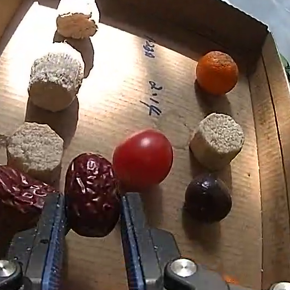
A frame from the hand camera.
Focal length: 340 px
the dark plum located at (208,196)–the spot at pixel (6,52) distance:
14.2 cm
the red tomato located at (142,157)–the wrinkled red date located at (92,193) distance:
4.6 cm
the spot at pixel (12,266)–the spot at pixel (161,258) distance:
4.0 cm
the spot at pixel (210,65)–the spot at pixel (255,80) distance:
6.3 cm
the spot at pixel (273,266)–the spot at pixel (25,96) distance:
17.8 cm
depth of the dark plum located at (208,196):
17.3 cm
